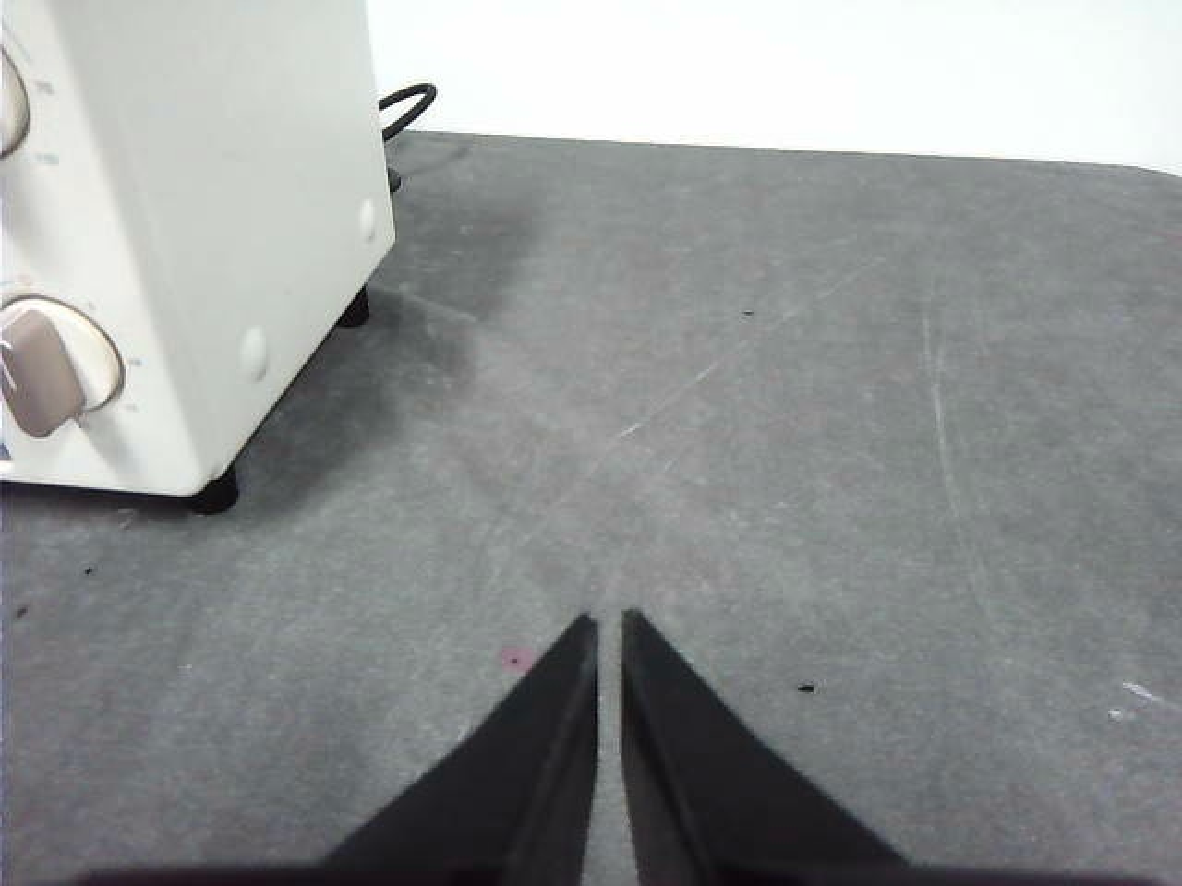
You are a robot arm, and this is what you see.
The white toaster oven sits 24.3 cm from the camera.
